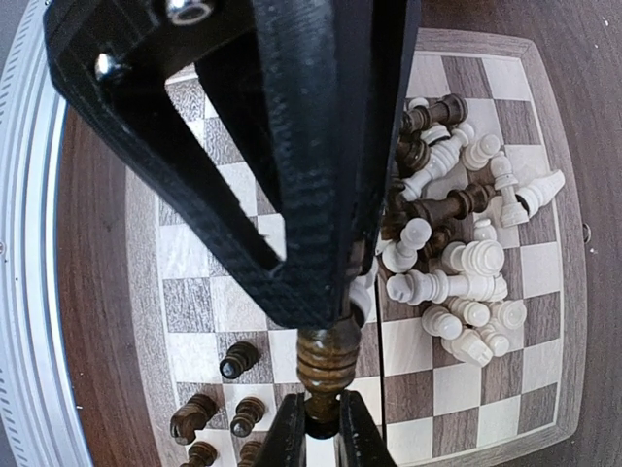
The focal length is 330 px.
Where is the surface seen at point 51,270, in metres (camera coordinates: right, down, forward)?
(-0.211, 0.032, 0.203)

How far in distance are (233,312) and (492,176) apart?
161 millimetres

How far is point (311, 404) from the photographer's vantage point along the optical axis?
80mm

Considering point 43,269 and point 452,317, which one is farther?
point 43,269

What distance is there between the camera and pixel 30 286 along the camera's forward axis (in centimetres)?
20.2

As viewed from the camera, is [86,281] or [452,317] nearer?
[452,317]

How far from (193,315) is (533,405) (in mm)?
215

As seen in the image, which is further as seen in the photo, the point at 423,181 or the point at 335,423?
the point at 423,181

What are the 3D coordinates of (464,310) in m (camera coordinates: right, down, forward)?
(0.073, 0.039, 0.148)

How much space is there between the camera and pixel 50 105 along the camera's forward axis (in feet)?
0.705

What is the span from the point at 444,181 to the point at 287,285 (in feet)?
0.456

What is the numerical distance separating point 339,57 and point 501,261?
115mm

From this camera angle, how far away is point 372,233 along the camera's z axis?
3.19 inches

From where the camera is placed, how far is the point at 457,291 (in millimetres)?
146

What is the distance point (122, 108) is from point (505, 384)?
21.7cm

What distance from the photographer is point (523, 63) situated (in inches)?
6.91

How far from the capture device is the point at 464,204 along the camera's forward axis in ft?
0.500

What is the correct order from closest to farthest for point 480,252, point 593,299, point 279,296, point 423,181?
point 279,296
point 480,252
point 423,181
point 593,299

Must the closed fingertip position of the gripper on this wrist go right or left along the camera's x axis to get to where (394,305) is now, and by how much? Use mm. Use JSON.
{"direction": "right", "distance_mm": 39}

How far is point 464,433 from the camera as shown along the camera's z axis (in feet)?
0.519

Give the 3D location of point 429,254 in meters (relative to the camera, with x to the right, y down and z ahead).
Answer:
(0.055, 0.011, 0.155)

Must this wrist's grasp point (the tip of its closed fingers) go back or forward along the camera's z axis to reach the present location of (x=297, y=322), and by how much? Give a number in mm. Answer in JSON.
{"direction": "back", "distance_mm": 27}

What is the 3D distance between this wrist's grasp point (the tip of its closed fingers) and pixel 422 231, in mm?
80

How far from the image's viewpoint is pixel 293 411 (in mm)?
78

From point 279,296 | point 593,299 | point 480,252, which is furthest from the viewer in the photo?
point 593,299

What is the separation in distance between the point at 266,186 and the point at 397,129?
0.040m

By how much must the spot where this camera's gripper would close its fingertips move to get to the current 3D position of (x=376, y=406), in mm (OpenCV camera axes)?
(32, 42, 70)
